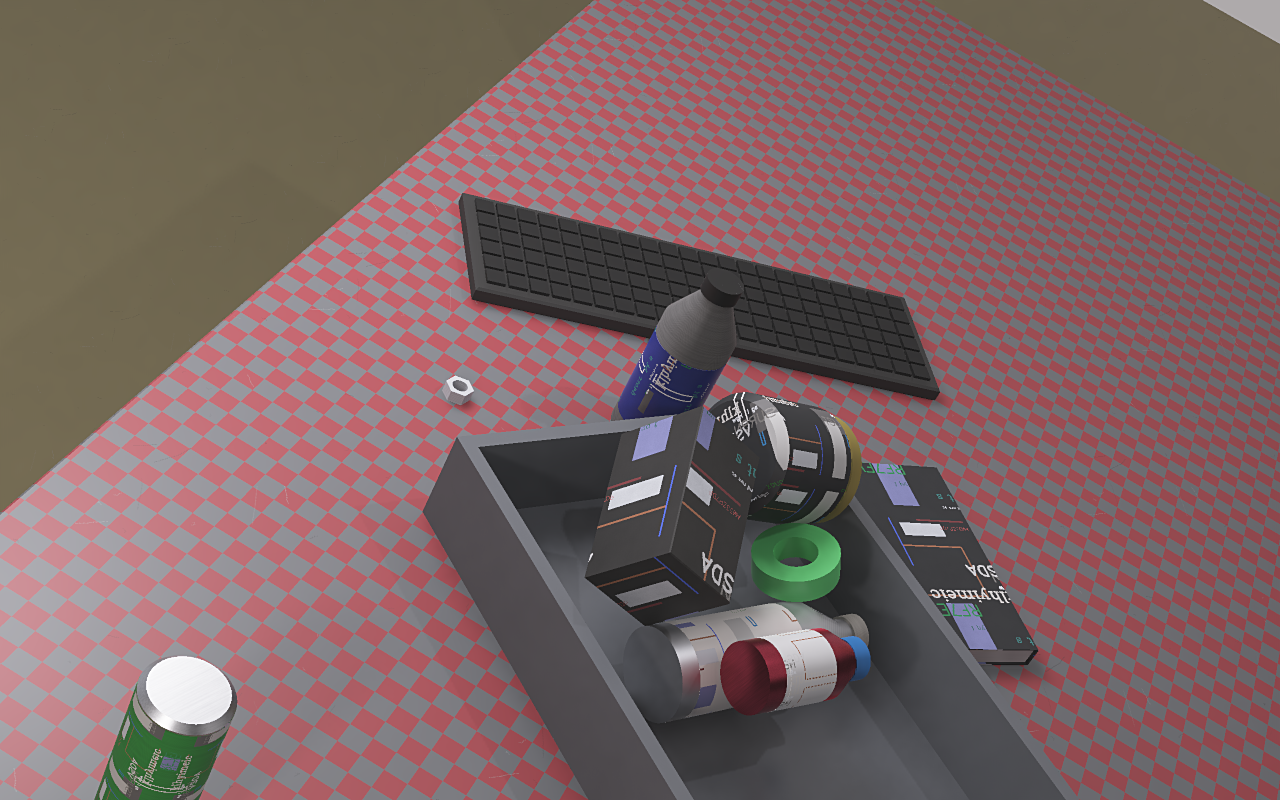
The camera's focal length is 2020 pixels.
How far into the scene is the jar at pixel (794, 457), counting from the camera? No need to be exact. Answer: The jar at pixel (794, 457) sits about 1.4 m away.
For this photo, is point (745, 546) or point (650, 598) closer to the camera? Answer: Point (650, 598) sits closer.
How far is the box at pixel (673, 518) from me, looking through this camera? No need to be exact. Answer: I'd estimate 1.3 m.
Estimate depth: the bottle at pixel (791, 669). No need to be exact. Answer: Maybe 1.3 m.
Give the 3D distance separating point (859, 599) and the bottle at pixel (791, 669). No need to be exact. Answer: The distance is about 0.2 m.
